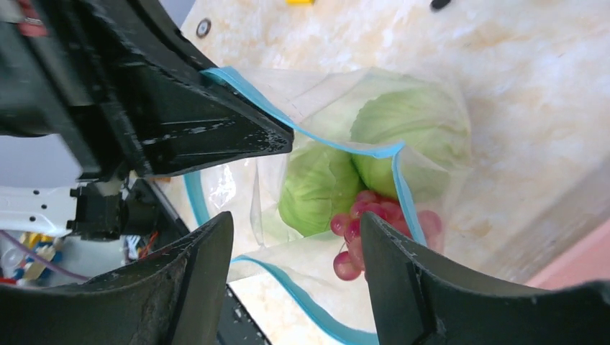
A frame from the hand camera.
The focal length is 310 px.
Ranking the point at (61,101) and the point at (85,219) by depth, the farther comes out as the point at (85,219).
The depth of the point at (280,121) is 0.174 meters.
The point at (142,284) lies at roughly 0.065 meters from the camera.
Comparing the point at (486,80) with the point at (30,57), the nearer to the camera is the point at (30,57).
The distance from the camera to the point at (163,169) is 0.170 meters.
The actual distance between the point at (30,57) and the point at (163,169) is close to 0.073 meters.
